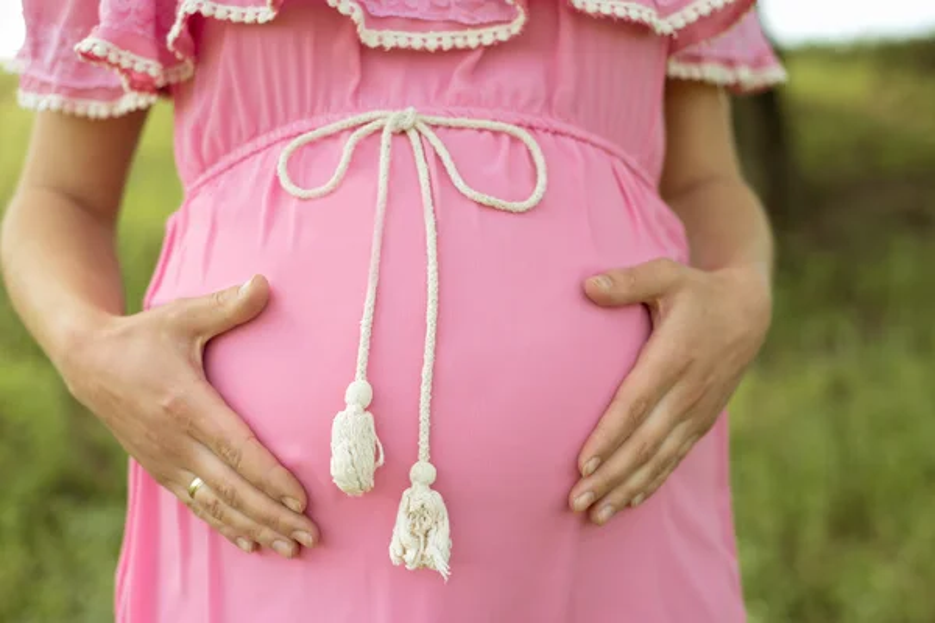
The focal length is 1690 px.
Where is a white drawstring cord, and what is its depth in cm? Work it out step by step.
Position in the image: (357, 421)
Endpoints: (395, 561), (409, 108)
Apparent span = sqrt((409 - 395)^2 + (561 - 108)^2) = 453 px
Physical span ≈ 31.0 cm
Distance from the camera = focal length * physical span / apparent span = 1690 * 31.0 / 453 = 115.7 cm
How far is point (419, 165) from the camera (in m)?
1.226
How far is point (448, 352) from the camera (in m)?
1.191
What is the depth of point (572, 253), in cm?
124.3
